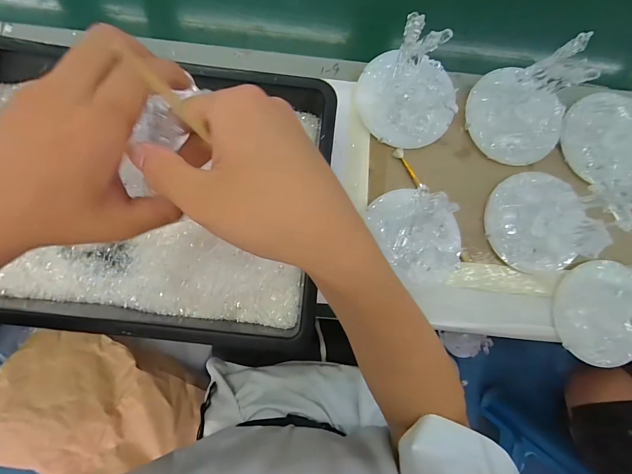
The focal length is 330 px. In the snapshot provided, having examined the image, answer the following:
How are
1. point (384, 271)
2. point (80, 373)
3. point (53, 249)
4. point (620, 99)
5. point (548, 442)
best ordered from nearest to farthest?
point (384, 271) → point (53, 249) → point (620, 99) → point (80, 373) → point (548, 442)

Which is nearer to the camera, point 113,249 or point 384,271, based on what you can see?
point 384,271

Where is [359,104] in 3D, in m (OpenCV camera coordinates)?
(0.057, -0.174, 0.430)

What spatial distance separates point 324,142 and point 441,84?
0.667ft

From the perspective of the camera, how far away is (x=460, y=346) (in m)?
1.120

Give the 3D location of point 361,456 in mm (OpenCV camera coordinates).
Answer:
(42, 204, 305)

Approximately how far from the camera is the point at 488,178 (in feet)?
1.409

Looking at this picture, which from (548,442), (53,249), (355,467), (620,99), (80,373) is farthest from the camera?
(548,442)

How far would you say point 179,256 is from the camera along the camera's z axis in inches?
14.07

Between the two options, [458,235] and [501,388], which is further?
[501,388]

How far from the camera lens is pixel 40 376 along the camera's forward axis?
68.8 cm

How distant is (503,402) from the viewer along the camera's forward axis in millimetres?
1057

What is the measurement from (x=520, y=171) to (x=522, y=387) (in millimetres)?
884

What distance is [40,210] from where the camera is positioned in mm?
176

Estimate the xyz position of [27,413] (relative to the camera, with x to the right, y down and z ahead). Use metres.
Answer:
(-0.598, 0.366, 0.679)

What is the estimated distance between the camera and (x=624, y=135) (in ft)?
1.364

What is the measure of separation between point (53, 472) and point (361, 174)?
953 millimetres

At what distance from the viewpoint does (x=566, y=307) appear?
16.06 inches

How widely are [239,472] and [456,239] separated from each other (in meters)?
0.341

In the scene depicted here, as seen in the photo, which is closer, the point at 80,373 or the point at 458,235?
the point at 458,235

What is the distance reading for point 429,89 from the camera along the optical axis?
0.421 meters

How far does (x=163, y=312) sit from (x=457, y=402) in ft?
0.982

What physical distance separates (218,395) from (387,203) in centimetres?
38.1
